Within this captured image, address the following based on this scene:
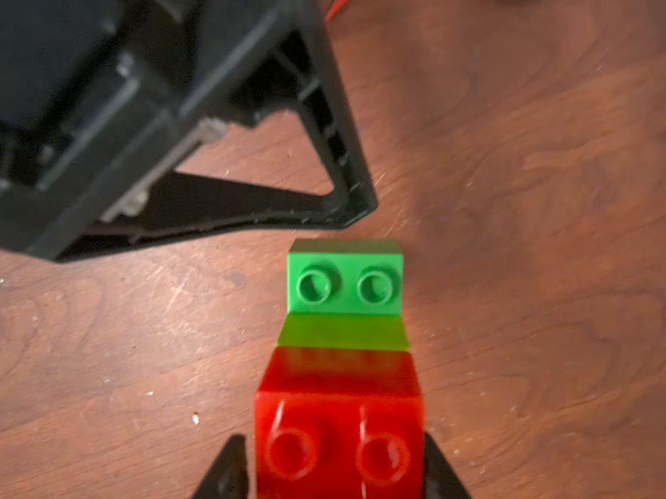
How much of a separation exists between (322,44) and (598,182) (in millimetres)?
189

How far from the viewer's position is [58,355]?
227 mm

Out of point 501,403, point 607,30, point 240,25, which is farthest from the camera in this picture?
point 501,403

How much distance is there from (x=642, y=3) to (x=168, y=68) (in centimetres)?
22.0

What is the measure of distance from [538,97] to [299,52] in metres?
0.165

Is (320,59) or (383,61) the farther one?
(383,61)

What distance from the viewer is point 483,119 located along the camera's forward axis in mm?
194

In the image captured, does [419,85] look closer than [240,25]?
No

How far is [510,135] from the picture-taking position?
0.642 ft

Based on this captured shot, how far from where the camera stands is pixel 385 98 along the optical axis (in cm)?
19.3

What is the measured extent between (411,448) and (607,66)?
7.65 inches

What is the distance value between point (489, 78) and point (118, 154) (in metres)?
0.177

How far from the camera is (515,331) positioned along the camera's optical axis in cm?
21.7

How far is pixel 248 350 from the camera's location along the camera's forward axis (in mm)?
223

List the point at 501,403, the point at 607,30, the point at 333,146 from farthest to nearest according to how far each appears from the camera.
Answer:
the point at 501,403 → the point at 607,30 → the point at 333,146

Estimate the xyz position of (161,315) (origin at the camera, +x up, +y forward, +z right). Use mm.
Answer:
(-31, 220, -91)

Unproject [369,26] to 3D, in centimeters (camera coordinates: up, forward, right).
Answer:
(9.7, 18.6, 1.7)

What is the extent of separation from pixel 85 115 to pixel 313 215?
0.211 ft

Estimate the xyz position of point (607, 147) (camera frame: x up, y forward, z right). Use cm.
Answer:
(4.6, 19.6, 13.1)

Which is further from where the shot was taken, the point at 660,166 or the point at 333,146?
the point at 660,166

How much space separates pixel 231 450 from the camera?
0.090 meters

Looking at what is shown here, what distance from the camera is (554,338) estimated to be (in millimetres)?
218

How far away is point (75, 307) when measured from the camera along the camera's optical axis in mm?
221
